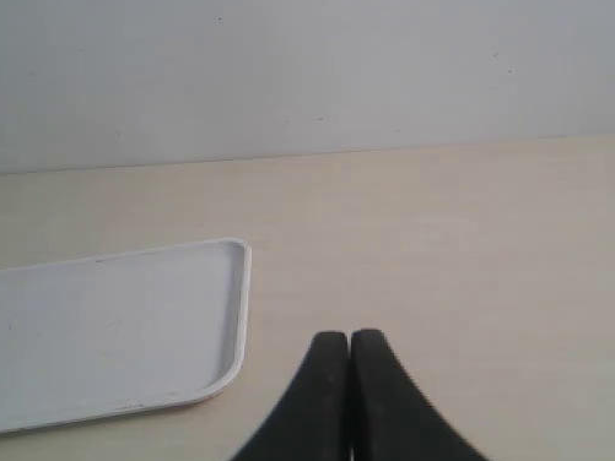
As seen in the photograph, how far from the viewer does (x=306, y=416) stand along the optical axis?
8.6 cm

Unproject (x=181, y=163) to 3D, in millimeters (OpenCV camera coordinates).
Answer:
(-150, -80, 725)

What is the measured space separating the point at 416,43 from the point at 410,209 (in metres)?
0.179

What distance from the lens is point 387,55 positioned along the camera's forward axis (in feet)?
2.056

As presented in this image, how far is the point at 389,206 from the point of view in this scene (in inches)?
22.86

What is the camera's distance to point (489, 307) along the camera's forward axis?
1.432 ft

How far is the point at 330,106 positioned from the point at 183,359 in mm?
351

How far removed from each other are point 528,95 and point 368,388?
607mm

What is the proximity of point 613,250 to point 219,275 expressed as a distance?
321 millimetres

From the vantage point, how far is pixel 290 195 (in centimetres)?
62.4

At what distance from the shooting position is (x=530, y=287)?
0.450m

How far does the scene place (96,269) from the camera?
1.765ft

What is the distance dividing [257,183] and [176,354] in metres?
0.266

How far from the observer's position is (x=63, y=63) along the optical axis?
2.241 feet

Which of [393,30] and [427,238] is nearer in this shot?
[427,238]

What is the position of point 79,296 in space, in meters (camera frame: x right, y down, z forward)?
(-0.184, 0.053, 0.506)

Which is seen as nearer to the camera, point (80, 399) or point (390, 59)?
point (80, 399)

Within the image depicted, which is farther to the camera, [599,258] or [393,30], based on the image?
[393,30]

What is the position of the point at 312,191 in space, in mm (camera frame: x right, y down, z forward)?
(5, -40, 627)

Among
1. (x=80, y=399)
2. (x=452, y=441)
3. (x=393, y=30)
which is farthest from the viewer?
(x=393, y=30)

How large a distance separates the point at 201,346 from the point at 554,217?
0.321 metres

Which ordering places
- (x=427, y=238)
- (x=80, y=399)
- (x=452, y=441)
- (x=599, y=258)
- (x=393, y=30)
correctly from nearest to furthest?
(x=452, y=441) < (x=80, y=399) < (x=599, y=258) < (x=427, y=238) < (x=393, y=30)

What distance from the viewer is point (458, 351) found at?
40.2 cm
